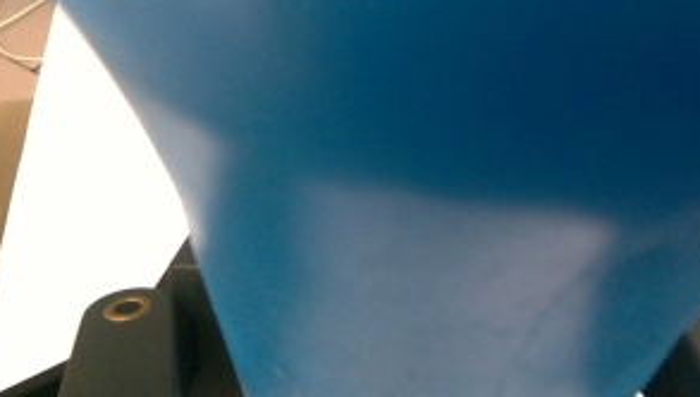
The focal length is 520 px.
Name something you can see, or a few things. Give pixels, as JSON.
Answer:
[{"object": "blue bottle", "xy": [436, 197]}]

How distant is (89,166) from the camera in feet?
0.742

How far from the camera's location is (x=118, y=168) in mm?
225

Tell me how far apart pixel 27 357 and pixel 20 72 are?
1.364 m

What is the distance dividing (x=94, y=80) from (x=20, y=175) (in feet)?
0.217

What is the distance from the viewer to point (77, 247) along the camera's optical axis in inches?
7.84

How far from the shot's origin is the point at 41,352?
0.173 meters

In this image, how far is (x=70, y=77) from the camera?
0.874ft

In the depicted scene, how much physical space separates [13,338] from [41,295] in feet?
0.055

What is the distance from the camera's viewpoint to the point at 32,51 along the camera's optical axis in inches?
52.16

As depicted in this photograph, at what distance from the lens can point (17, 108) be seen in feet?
1.340

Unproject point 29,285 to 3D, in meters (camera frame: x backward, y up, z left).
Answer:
(-0.190, -0.032, 0.118)

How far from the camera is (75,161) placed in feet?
0.750

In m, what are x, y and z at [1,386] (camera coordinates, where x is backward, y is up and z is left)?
(-0.166, -0.060, 0.112)
